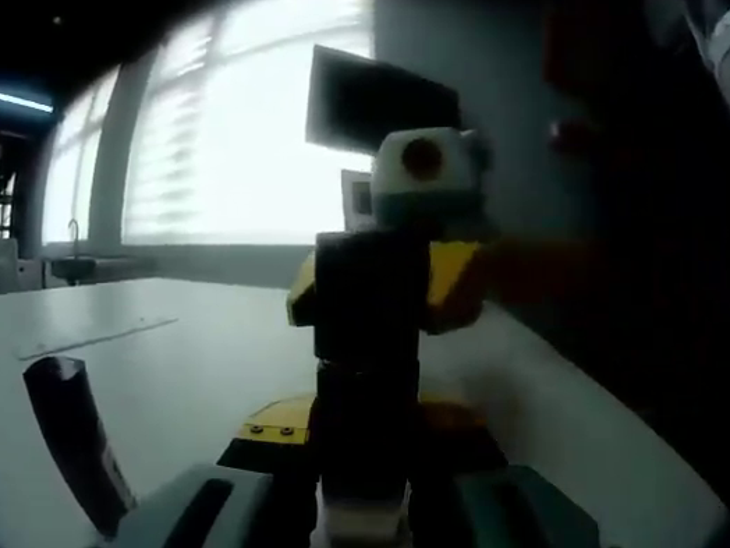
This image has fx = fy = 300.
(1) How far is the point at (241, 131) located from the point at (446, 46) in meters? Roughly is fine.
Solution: 1.13 metres.
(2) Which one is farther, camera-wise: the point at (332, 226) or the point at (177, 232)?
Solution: The point at (177, 232).
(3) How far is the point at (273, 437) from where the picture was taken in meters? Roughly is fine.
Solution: 0.08 metres.
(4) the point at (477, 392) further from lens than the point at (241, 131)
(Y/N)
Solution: N.
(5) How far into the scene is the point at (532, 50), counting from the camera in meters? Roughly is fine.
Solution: 0.96 metres.
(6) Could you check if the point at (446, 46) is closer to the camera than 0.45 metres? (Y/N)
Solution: N.
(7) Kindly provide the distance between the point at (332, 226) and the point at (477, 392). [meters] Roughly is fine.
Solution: 1.09 metres.
